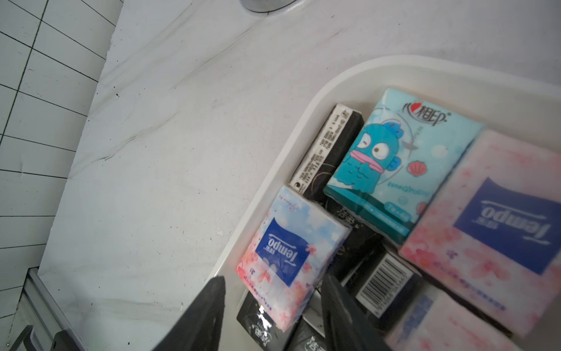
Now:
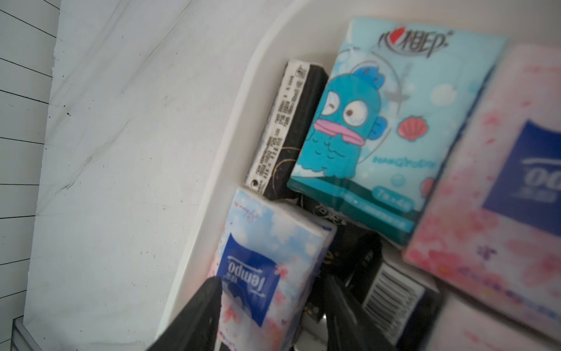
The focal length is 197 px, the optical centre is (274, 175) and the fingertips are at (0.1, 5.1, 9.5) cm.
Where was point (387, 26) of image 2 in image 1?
[410, 99]
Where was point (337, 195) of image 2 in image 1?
[358, 203]
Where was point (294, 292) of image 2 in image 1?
[318, 265]
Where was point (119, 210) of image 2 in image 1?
[154, 187]
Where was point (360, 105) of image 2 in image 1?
[384, 146]
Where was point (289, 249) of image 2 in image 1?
[319, 234]
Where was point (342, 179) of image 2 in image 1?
[364, 193]
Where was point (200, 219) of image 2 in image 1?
[254, 204]
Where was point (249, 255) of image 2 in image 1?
[287, 235]
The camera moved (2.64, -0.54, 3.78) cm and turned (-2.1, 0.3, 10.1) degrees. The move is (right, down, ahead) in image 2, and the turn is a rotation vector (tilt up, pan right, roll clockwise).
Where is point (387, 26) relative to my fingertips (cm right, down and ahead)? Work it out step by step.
Match in image 1: (410, 99)
Lens distortion: small
Without the rotation = (410, 99) rotated by (2.1, -0.3, -10.1) degrees = (395, 68)
Disparity in y = 68 - 26 = 42 px
Pixels from centre = 68 - 175 = -107 px
Depth = (focal length × move down - pixels from centre × move ahead) / disparity = (197 × (-0.54) - (-107) × 3.78) / 42 = (-106.38 - (-404.46)) / 42 = 298.08 / 42 = 7.1 cm
Right of the camera ≈ 4.1 cm
Down from the camera ≈ -5.0 cm
Offset = (right, down, depth) - fingertips = (4.1, -5.0, 7.1) - (0.1, 5.1, 9.5) = (4.0, -10.1, -2.4) cm
Between the fingers? no
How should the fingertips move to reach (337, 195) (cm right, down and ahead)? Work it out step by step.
Match in image 1: (358, 203)
Lens distortion: small
Without the rotation = (358, 203) rotated by (2.1, -0.3, -10.1) degrees = (359, 181)
Disparity in x = 359 - 337 = 22 px
Pixels from centre = 359 - 274 = 85 px
Depth = (focal length × move right - pixels from centre × move ahead) / disparity = (197 × 2.64 - 85 × 3.78) / 22 = (520.08 - 321.3) / 22 = 198.78 / 22 = 9.0 cm
Right of the camera = (x - centre x) × depth / focal length = (337 - 274) × 9.0 / 197 = 2.9 cm
Down from the camera = (y - centre y) × depth / focal length = (195 - 175) × 9.0 / 197 = 0.9 cm
Offset = (right, down, depth) - fingertips = (2.9, 0.9, 9.0) - (0.1, 5.1, 9.5) = (2.8, -4.2, -0.5) cm
Between the fingers? no
